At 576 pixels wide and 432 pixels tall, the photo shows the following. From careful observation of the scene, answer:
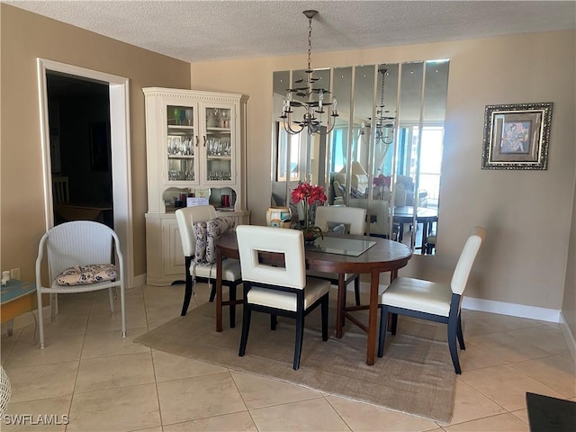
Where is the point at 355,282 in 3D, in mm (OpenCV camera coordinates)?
(623, 615, 3703)

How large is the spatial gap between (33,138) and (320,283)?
2.52 meters

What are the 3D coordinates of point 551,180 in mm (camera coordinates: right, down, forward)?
(2258, -305, 3418)

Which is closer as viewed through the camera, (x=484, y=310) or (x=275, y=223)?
(x=275, y=223)

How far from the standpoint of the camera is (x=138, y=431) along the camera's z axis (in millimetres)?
1983

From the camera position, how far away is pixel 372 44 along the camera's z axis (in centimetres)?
383

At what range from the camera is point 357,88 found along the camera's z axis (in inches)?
159

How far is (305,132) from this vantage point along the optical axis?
438 cm

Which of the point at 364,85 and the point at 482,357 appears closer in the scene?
the point at 482,357

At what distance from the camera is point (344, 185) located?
423 cm

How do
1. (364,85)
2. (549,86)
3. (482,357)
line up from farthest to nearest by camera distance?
(364,85) → (549,86) → (482,357)

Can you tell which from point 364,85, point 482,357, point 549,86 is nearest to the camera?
point 482,357

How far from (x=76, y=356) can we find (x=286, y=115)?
7.72 feet

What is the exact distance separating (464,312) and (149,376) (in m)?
2.78

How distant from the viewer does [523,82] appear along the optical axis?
3.43m

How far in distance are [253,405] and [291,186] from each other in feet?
8.87

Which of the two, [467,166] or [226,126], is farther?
[226,126]

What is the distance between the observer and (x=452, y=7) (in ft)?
9.37

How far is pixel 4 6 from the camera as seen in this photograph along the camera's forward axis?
288 cm

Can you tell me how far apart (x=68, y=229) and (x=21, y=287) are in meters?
0.58

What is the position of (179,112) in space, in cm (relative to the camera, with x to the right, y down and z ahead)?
(-116, -112, 428)

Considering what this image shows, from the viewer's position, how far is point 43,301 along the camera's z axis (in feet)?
10.9

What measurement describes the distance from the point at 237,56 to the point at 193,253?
2.36m
